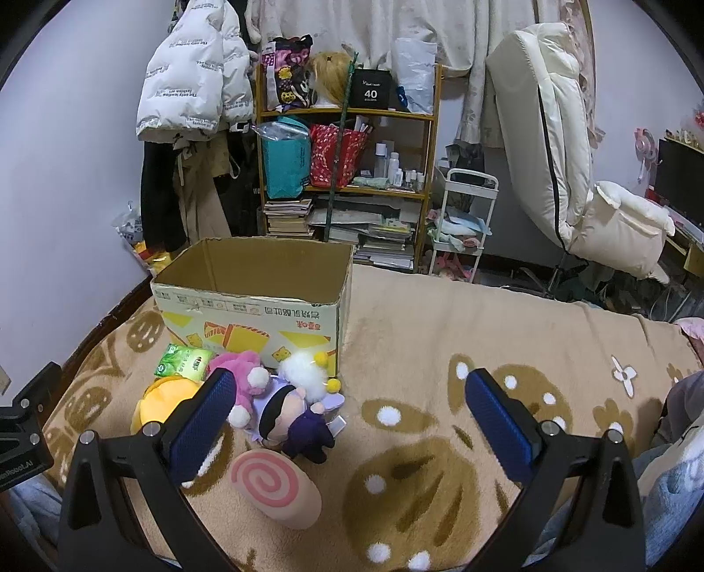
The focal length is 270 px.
Locate a white pom-pom plush and estimate the distance from the camera (cm).
(305, 374), 27.1 centimetres

Find the open cardboard box. Give the pixel, then the depth in cm.
(260, 303), 26.6 centimetres

camera to the shelf at pixel (381, 192) distance pls
Measure in cm.
101.2

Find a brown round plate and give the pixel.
not in view

